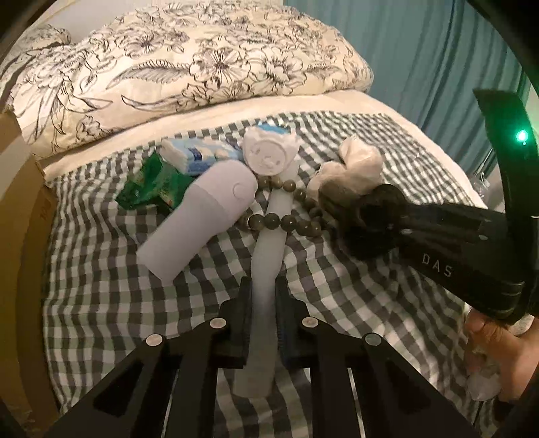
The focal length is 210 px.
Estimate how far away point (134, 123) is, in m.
0.26
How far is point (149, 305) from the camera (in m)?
0.12
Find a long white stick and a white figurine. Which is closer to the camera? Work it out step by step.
Long white stick: at (270, 256), depth ≈ 14.4 cm
White figurine: at (270, 151), depth ≈ 17.8 cm
Depths: 14.4 < 17.8
Answer: long white stick
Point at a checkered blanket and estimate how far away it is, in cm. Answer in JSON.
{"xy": [354, 296], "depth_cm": 13.7}
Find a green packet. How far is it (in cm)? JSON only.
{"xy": [148, 188], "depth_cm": 14.7}
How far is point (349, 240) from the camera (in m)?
0.14
